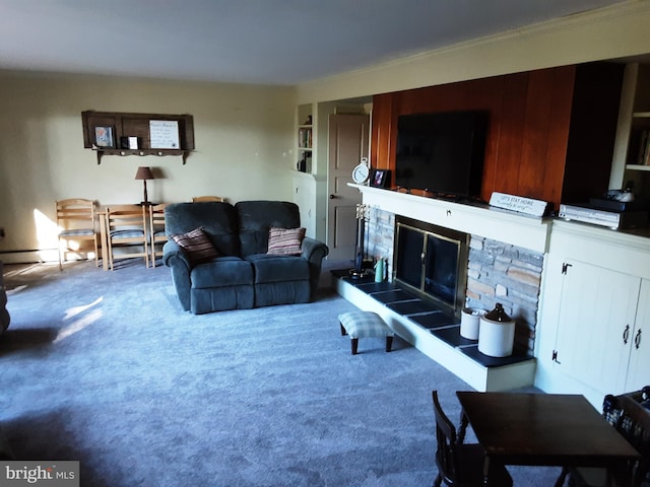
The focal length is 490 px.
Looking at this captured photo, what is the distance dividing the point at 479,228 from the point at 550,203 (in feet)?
1.97

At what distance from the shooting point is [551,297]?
3.12 m

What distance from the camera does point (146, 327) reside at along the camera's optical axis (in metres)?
4.21

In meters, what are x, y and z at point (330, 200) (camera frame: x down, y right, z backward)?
(-0.57, 0.07, -6.43)

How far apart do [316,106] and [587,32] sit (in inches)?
156

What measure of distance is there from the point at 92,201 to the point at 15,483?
4.75 m

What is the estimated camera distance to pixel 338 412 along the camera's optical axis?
2.96 meters

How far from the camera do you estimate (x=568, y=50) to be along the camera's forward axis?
109 inches

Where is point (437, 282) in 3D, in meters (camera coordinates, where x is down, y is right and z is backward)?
(0.34, 0.98, -4.25)

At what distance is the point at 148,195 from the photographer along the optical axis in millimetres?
6547

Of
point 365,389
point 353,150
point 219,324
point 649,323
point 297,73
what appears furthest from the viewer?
point 353,150

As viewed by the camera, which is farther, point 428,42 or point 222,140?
point 222,140

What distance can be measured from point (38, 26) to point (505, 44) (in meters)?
3.07

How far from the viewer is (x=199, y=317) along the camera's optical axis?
14.7 feet

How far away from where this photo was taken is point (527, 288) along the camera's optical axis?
331cm

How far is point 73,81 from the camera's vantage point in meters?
6.03

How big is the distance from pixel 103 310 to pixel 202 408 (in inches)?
83.5

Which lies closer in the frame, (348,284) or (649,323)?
(649,323)

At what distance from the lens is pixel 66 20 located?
302 cm

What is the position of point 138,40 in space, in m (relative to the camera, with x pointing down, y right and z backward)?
(-1.50, -1.37, -3.60)

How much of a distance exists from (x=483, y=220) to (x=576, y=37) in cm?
129

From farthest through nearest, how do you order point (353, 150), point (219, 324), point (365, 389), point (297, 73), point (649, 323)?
point (353, 150) > point (297, 73) > point (219, 324) > point (365, 389) > point (649, 323)

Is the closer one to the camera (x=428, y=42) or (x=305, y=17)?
(x=305, y=17)
